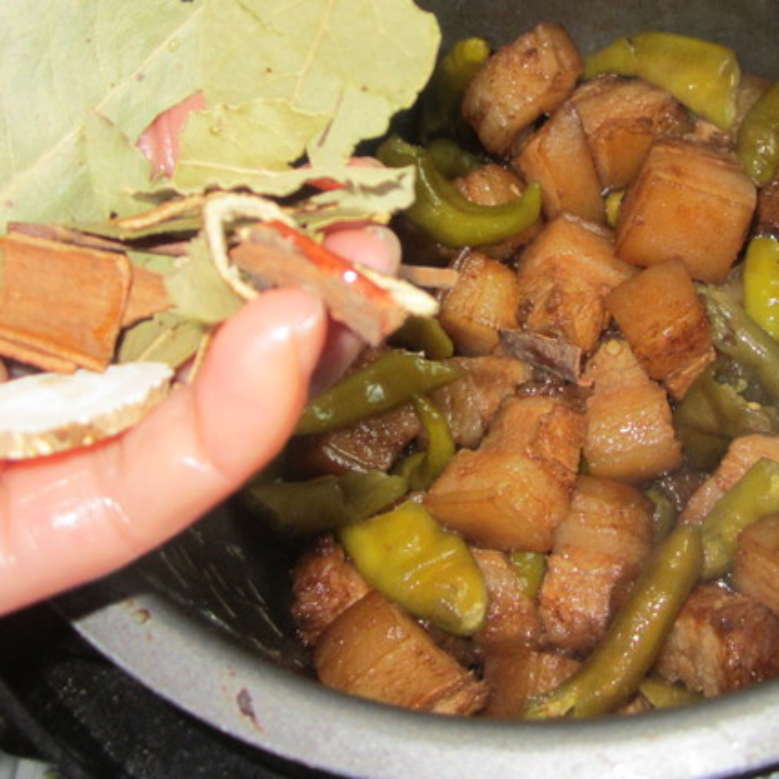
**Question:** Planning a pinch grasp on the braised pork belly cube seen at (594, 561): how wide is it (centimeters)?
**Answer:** ~2.2 cm

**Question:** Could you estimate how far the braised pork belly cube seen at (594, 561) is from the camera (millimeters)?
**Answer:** ~408 mm

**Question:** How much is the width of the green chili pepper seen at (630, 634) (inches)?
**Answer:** ~0.5 in

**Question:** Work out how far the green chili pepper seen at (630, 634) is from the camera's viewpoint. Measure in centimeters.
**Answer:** ~39.1 cm

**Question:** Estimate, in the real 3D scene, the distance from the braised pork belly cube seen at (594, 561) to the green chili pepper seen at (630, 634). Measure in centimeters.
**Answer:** ~2.3 cm

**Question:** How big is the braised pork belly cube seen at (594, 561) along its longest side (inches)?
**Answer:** ~1.7 in

